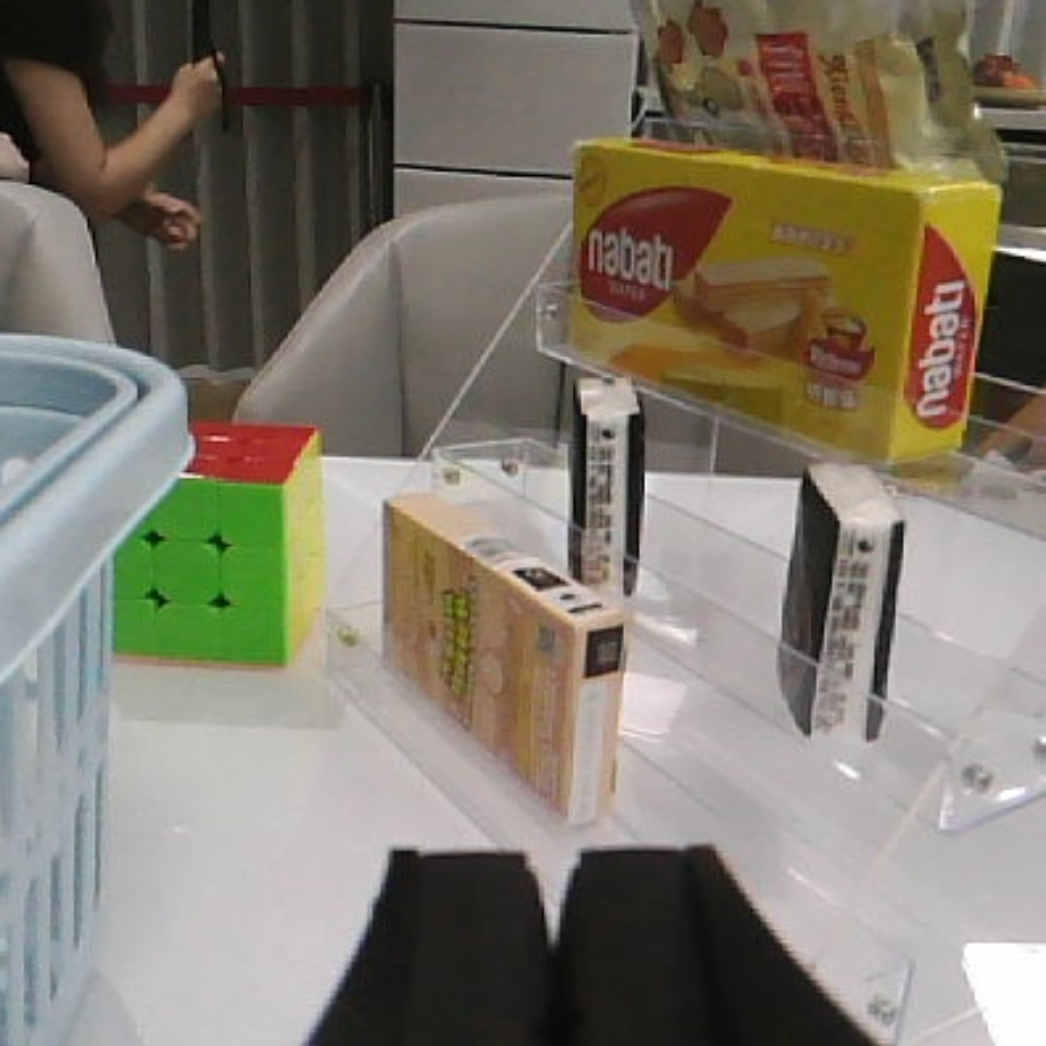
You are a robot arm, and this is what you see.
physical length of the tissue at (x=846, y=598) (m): 0.082
